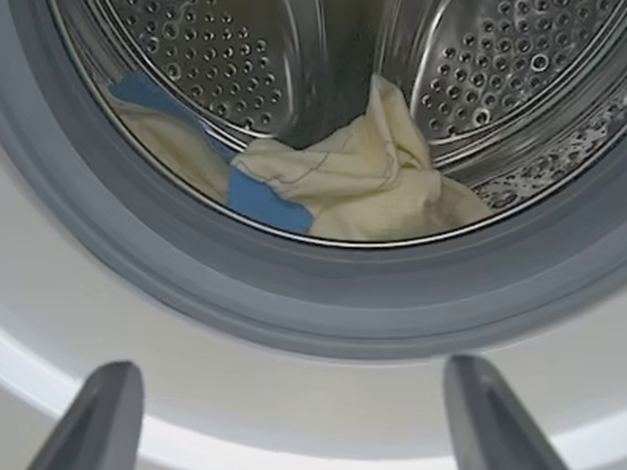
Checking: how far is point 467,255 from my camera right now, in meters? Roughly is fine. 0.36
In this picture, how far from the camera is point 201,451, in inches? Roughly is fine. 14
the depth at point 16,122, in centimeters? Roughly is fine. 32
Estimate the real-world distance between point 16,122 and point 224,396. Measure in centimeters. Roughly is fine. 15
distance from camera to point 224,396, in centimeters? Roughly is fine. 35
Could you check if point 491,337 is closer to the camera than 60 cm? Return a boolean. true
